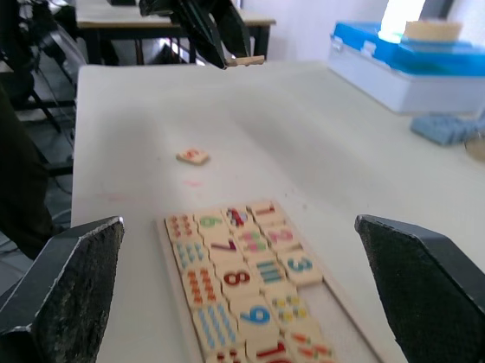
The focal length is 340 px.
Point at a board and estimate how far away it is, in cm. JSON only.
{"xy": [310, 358], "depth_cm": 22.0}
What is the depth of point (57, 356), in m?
0.06
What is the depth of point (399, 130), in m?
0.52
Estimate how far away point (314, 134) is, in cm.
50.0
